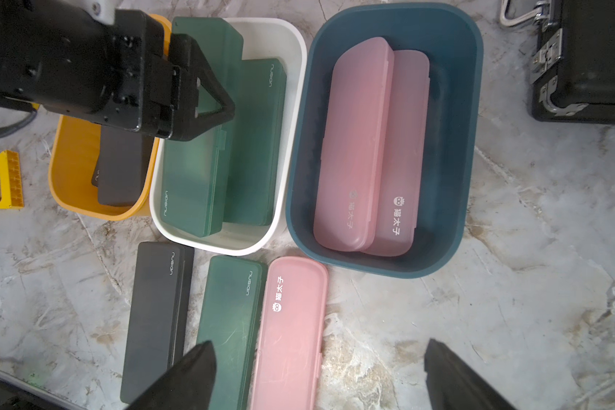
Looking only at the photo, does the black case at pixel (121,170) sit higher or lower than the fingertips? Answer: higher
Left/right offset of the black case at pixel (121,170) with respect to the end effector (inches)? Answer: 10.1 inches left
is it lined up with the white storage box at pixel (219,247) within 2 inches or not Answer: no
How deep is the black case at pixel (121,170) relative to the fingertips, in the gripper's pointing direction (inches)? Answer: roughly 9.3 inches
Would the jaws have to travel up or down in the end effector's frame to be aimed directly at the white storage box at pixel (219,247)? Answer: down
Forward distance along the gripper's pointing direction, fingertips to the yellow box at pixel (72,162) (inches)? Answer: roughly 10.5 inches
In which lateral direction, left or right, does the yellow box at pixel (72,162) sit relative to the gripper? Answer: left
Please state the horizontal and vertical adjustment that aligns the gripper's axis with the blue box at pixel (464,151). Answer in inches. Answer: 5.0 inches right and 1.6 inches up
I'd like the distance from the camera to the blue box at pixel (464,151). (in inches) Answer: roughly 8.6 inches
